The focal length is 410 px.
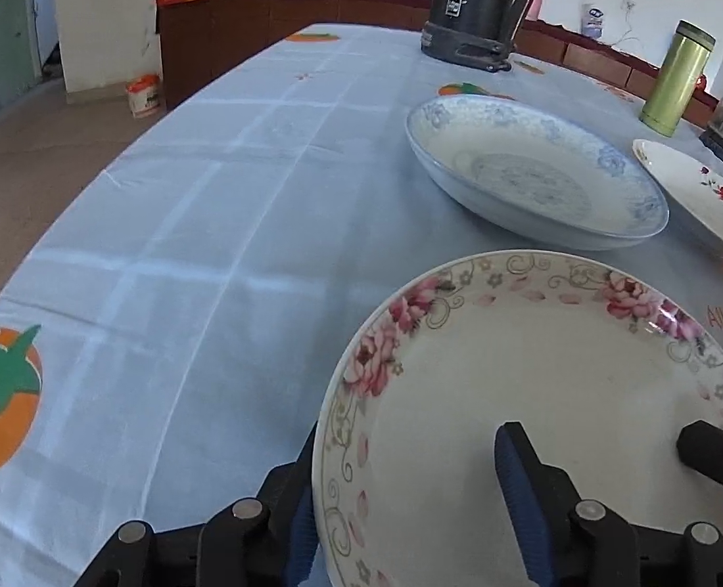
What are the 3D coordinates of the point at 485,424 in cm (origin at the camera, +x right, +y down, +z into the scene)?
(4.1, 4.4, 12.7)

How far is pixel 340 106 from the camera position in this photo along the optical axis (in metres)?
0.319

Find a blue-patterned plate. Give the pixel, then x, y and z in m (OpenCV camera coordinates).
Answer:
(536,178), at (0.116, -0.081, 0.248)

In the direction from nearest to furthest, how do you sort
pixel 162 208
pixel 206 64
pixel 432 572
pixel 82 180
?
pixel 432 572, pixel 162 208, pixel 82 180, pixel 206 64

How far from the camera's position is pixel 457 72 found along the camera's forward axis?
0.437 meters

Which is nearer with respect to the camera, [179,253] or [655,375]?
[655,375]

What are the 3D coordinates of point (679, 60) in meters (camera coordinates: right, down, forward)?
(0.423, -0.346, 0.362)

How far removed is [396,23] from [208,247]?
217.6 cm

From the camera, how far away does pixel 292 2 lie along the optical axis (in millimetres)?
1802

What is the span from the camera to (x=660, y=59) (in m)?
1.724

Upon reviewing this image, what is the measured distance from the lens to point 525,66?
21.15 inches

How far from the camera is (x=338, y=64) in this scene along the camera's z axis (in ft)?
1.377

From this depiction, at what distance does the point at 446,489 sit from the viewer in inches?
4.37

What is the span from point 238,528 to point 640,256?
255 mm

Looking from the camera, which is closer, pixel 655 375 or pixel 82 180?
pixel 655 375

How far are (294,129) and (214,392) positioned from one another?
21.3 centimetres

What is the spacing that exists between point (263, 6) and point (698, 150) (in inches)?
89.01

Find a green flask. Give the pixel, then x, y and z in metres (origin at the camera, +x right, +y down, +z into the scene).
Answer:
(677, 79), at (0.427, -0.321, 0.379)

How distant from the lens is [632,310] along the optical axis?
145 millimetres
